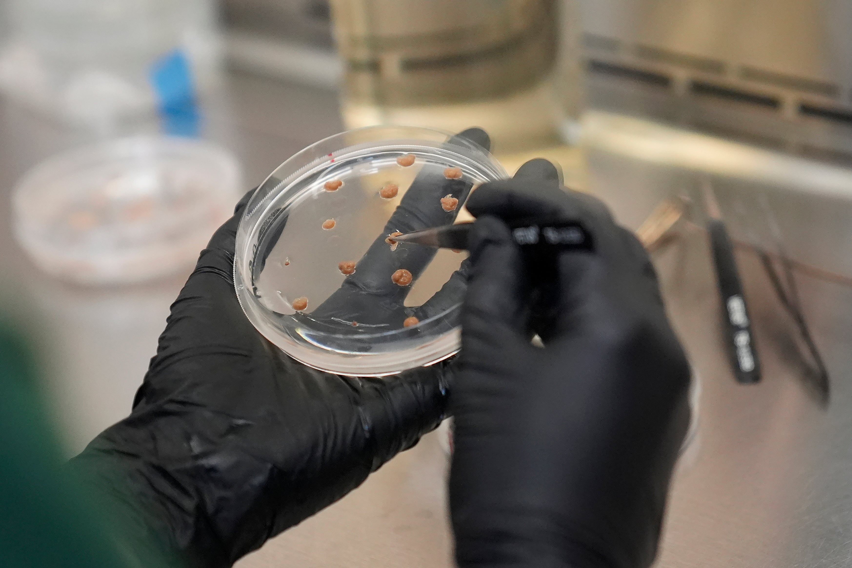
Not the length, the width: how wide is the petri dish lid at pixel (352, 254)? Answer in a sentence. To grasp the petri dish lid at pixel (352, 254), the gripper must open about 8.7 centimetres.
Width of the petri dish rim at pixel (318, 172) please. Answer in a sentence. The true width of the petri dish rim at pixel (318, 172) is 8.0 centimetres.
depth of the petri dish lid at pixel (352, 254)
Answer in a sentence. In this image, the depth of the petri dish lid at pixel (352, 254) is roughly 38.1 centimetres.
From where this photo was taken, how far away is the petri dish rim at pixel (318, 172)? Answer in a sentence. The camera sees the petri dish rim at pixel (318, 172) at a depth of 41.0 centimetres.
